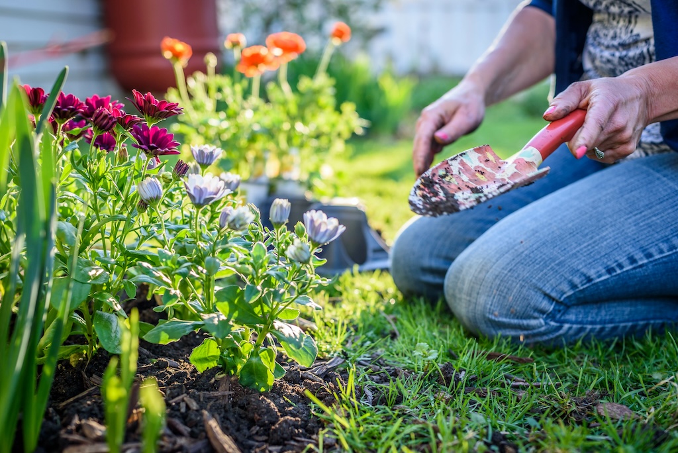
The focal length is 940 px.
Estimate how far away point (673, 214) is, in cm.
117.1
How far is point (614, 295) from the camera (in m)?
1.185
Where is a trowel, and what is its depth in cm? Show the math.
Pixel: (488, 171)
Edges: (410, 205), (583, 122)
Span in pixels = √((583 - 410)² + (205 - 122)²) = 192 px
Physical span ≈ 22.0 cm
Depth = focal length · physical span / span in pixels = 940 · 22.0 / 192 = 107.7 cm
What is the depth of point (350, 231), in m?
1.504
